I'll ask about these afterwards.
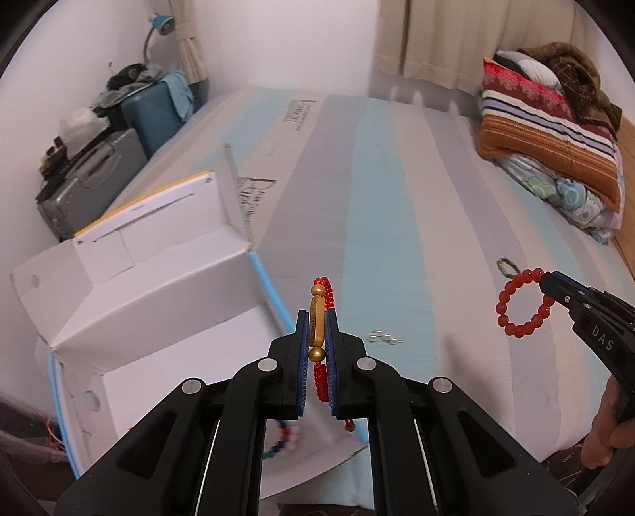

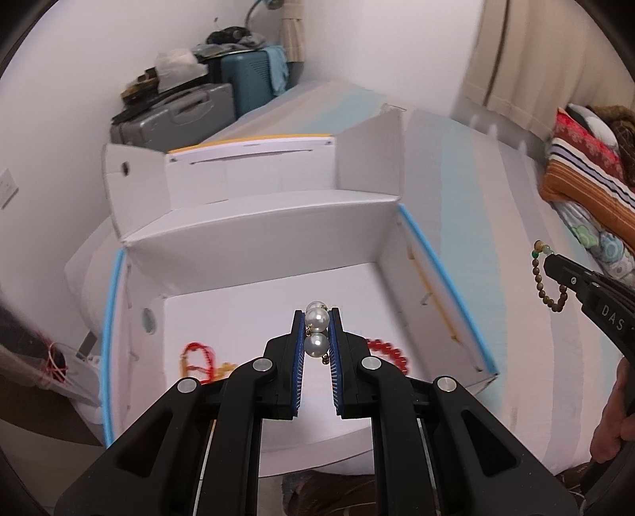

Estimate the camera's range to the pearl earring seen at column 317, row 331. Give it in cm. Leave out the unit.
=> 11.4
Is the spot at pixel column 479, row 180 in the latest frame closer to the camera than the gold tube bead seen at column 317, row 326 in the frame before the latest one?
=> no
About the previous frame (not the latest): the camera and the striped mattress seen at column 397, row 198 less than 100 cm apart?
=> yes
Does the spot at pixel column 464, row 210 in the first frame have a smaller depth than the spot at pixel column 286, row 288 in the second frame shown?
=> no
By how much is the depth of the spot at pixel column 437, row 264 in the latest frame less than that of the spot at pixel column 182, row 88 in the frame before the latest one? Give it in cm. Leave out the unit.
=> 54.5
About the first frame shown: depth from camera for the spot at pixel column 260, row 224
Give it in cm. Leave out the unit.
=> 46.2
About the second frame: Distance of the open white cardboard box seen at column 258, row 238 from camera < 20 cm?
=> no
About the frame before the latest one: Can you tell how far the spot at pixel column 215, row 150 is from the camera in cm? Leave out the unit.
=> 66.8
